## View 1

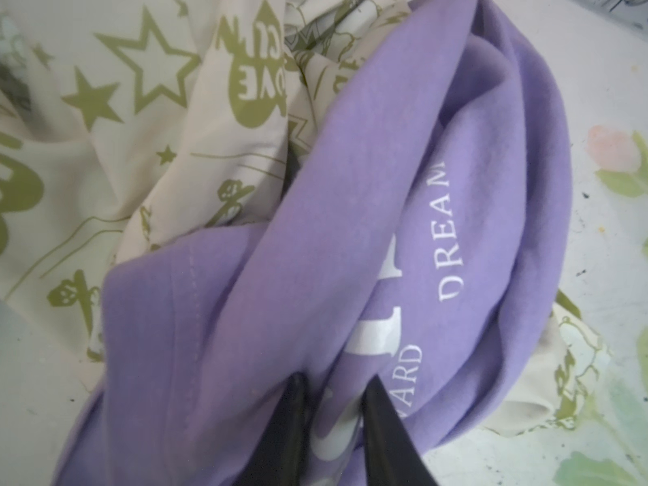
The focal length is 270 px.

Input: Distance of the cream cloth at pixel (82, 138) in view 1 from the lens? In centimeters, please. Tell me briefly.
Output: About 8.6 centimetres from the camera.
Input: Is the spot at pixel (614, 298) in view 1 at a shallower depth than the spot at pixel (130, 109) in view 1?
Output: Nope.
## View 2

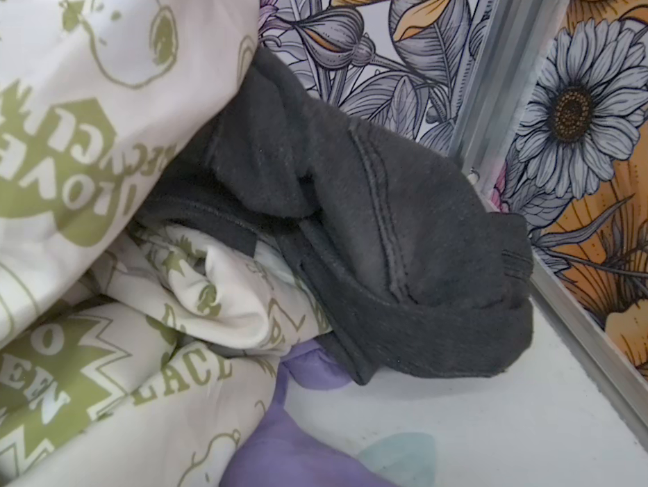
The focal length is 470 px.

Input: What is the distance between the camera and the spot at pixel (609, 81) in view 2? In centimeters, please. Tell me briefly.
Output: 38.6 centimetres.
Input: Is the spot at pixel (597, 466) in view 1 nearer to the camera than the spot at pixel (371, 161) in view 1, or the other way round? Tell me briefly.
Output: The spot at pixel (371, 161) in view 1, I think.
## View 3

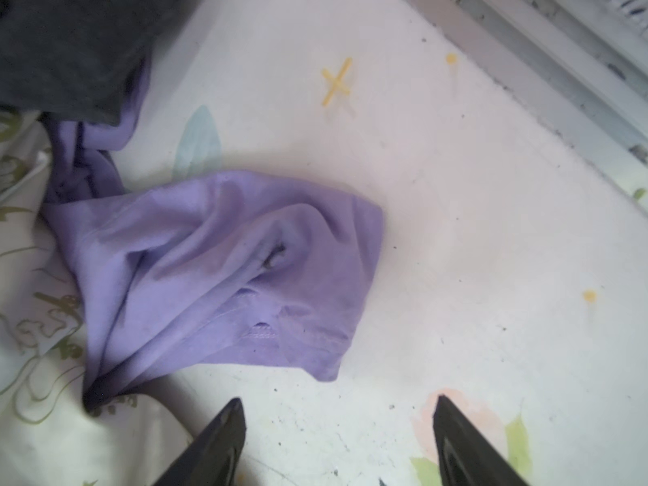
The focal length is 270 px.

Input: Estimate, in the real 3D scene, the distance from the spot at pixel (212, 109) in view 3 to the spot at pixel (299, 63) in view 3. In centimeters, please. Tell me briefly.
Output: Around 5.5 centimetres, point to point.
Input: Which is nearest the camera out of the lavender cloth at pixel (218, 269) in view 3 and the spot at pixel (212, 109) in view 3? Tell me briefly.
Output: The lavender cloth at pixel (218, 269) in view 3 is in front.
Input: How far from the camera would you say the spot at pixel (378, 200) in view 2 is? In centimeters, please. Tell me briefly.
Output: Maybe 18.6 centimetres.
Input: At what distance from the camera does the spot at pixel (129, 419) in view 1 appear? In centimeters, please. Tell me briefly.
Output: I'd estimate 8.0 centimetres.
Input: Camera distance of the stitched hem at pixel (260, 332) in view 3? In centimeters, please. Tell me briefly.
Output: 15.4 centimetres, roughly.
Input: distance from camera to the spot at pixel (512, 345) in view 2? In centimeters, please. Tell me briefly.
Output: I'd estimate 22.8 centimetres.
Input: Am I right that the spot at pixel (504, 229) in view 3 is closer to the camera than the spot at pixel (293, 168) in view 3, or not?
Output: Yep.
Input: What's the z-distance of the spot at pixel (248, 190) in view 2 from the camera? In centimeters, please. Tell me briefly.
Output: I'd estimate 16.2 centimetres.
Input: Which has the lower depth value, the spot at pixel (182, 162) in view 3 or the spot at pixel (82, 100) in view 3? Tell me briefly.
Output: That would be the spot at pixel (82, 100) in view 3.
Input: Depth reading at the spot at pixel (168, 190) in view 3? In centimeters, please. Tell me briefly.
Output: Looks like 15.3 centimetres.
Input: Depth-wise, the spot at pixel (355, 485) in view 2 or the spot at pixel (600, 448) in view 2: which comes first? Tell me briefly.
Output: The spot at pixel (355, 485) in view 2 is closer.
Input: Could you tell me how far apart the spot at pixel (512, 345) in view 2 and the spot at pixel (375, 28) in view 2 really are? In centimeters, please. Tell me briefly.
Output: Straight line: 29.7 centimetres.
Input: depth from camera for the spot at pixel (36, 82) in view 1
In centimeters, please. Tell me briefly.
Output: Its depth is about 8.7 centimetres.
